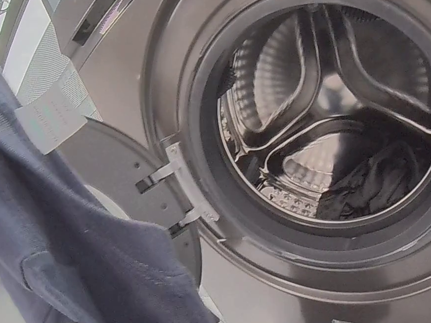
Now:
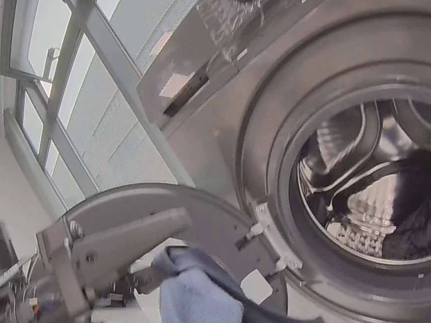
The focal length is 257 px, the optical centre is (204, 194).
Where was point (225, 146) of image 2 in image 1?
[133, 73]
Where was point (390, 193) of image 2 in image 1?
[331, 159]
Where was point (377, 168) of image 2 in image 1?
[315, 125]
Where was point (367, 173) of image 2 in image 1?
[305, 131]
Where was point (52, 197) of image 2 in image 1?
out of view
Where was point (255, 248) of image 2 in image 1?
[161, 192]
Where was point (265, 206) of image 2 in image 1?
[176, 145]
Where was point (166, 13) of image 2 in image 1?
out of view
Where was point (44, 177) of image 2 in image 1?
out of view
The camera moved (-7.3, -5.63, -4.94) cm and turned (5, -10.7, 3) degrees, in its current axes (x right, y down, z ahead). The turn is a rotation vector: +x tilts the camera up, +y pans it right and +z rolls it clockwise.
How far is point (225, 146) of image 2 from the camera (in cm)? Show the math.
Match in image 1: (133, 73)
Lens distortion: too large to triangulate
Estimated depth ≈ 39.8 cm
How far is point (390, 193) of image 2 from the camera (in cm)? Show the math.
Match in image 1: (331, 159)
Lens distortion: too large to triangulate
Estimated depth ≈ 52.7 cm
